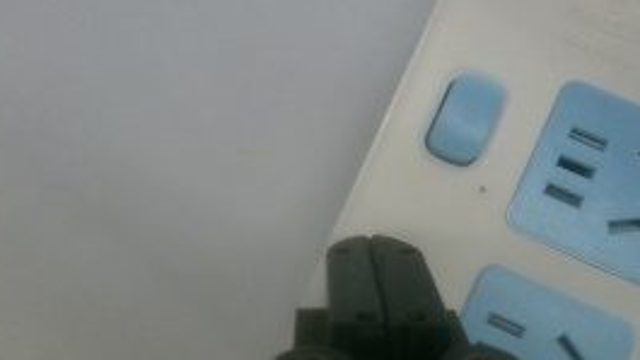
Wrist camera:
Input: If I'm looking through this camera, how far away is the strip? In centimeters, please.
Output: 10.8
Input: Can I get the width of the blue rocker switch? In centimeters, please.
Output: 1.2
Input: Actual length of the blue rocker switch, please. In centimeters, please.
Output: 1.9
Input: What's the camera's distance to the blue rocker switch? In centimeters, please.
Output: 11.0
